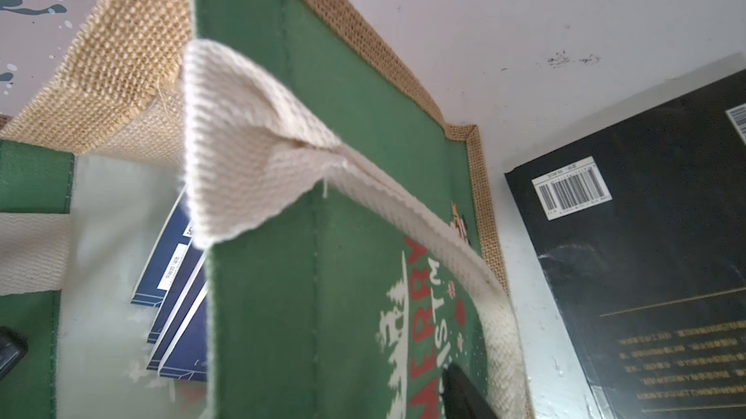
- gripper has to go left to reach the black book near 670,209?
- no
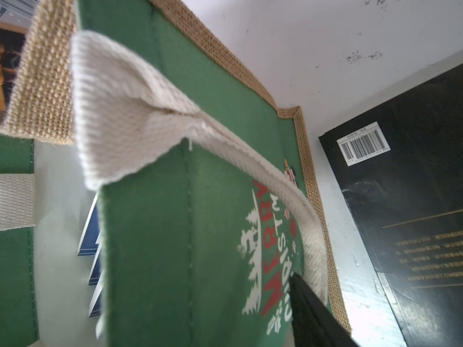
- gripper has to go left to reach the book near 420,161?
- no
